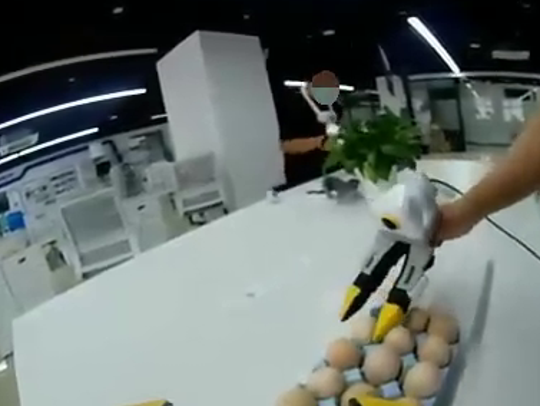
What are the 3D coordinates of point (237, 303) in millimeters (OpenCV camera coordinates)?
(-62, 189, 553)

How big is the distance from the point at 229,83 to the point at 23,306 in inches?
123.44

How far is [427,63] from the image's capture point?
5.082 m

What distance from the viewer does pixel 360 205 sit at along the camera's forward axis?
1.054 m

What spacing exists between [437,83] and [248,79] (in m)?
4.354

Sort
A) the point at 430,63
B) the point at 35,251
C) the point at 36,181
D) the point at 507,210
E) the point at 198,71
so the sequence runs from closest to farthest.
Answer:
the point at 507,210 → the point at 35,251 → the point at 198,71 → the point at 430,63 → the point at 36,181

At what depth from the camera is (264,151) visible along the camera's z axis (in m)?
3.721

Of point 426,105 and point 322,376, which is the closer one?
point 322,376

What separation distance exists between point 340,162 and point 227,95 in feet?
8.885

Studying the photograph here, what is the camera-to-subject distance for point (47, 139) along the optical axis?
5.010 meters

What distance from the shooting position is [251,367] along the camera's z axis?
37.0cm

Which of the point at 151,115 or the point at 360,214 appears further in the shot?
the point at 151,115

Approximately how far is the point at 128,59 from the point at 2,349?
12.837ft

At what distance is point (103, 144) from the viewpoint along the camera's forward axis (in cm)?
558.3

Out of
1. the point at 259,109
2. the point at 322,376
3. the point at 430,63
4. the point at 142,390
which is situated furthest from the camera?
the point at 430,63

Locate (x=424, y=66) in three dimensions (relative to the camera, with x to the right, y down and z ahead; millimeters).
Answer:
(3088, -2881, 5159)

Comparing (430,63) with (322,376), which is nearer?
(322,376)

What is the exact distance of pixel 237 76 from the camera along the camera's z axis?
3.500 meters

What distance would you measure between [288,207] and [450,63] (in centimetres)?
594.9

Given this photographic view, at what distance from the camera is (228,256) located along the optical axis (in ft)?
2.669

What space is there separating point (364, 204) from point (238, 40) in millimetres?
3318

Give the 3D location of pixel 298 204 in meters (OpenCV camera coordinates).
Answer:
(0.115, 0.004, 1.221)

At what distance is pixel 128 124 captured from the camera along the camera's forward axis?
5.515m
